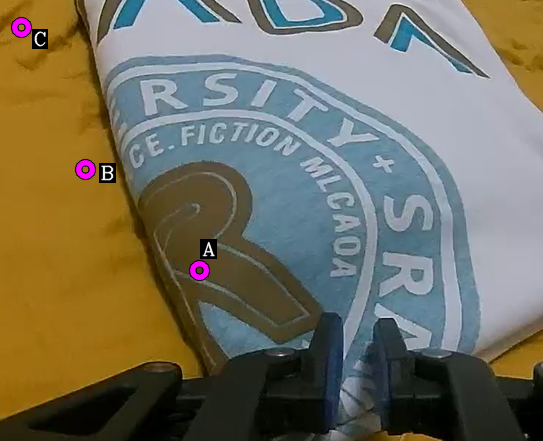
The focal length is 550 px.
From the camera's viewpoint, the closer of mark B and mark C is mark B.
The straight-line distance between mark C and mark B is 9.8 centimeters.
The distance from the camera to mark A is 16.9 centimeters.
